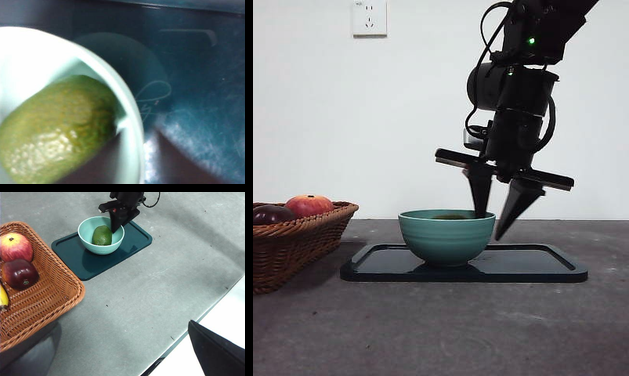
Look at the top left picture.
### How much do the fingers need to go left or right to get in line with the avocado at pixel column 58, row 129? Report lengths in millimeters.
About 36 millimeters left, I think.

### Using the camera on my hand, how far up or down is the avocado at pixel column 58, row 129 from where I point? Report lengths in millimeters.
Target offset 19 millimeters up.

